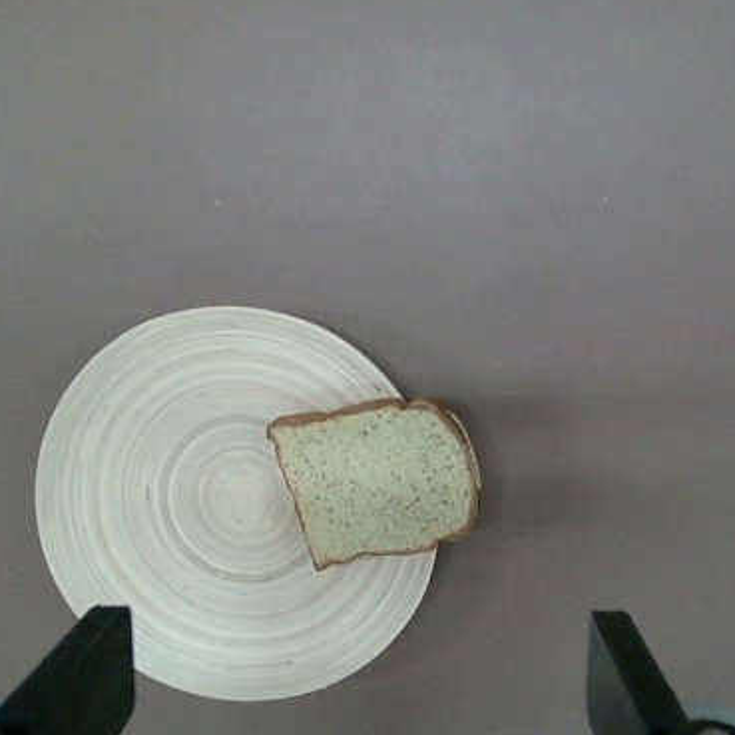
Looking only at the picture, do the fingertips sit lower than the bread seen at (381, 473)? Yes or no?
yes
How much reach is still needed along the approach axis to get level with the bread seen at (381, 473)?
approx. 14.5 inches
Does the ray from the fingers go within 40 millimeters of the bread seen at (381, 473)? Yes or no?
no
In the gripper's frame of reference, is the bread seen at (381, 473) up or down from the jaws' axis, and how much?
down: 2.7 inches
